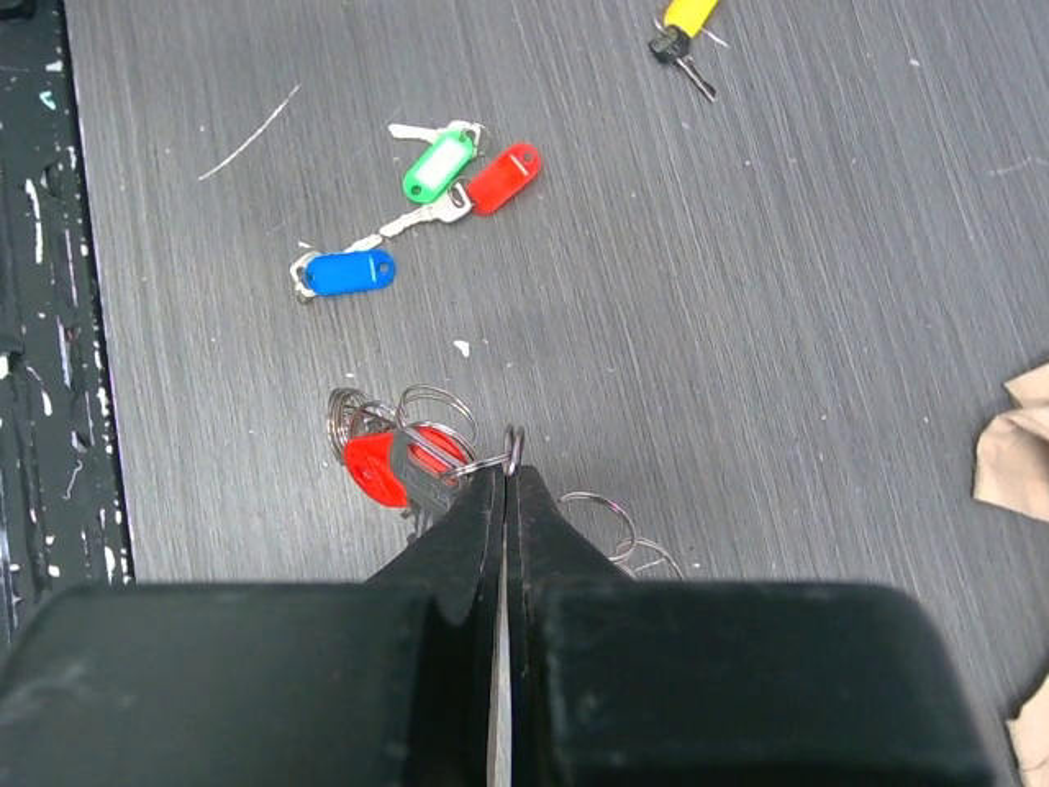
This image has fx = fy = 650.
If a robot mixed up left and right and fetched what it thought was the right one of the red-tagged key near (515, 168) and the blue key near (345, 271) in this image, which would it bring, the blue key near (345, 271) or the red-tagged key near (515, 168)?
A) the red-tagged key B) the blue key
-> B) the blue key
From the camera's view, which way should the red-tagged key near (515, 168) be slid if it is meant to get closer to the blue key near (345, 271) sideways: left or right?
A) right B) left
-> B) left
